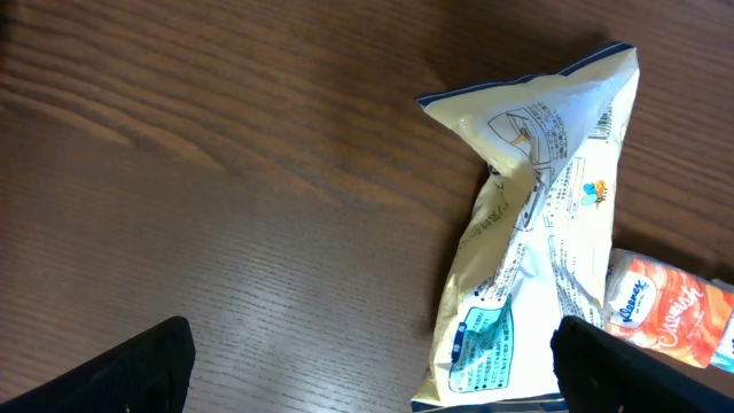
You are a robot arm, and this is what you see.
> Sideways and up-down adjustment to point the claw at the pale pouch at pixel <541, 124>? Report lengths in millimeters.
Roughly 79 mm right and 32 mm up.
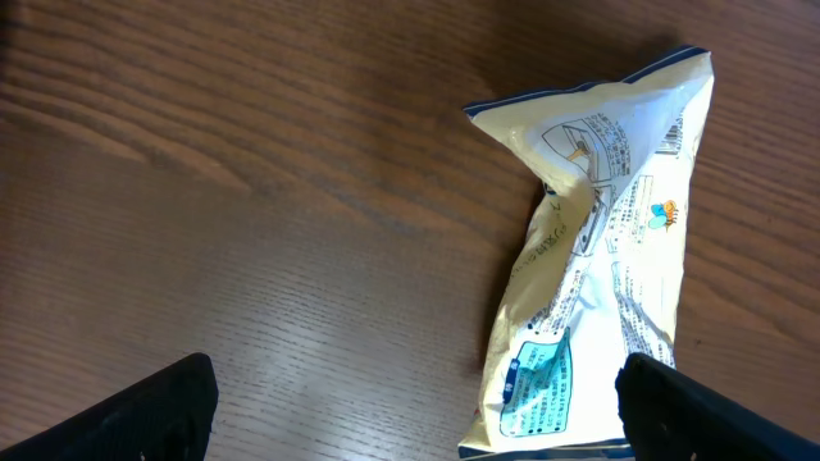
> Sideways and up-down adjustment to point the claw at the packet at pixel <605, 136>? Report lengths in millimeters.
Roughly 80 mm right and 32 mm up.
